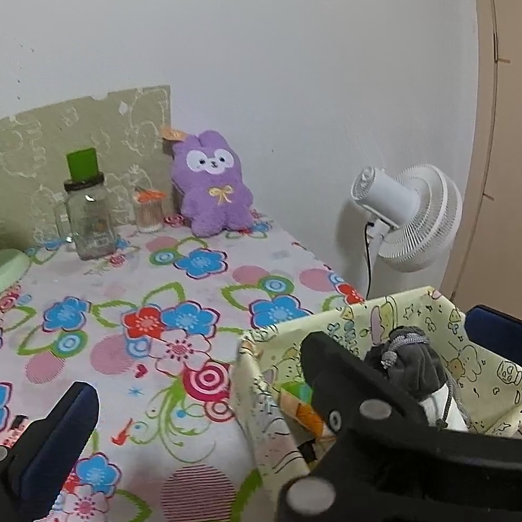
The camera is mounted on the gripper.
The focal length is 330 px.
> The purple plush rabbit — how wide is it in reality?
Roughly 116 millimetres
> Let me know the depth of the purple plush rabbit.
Roughly 575 millimetres
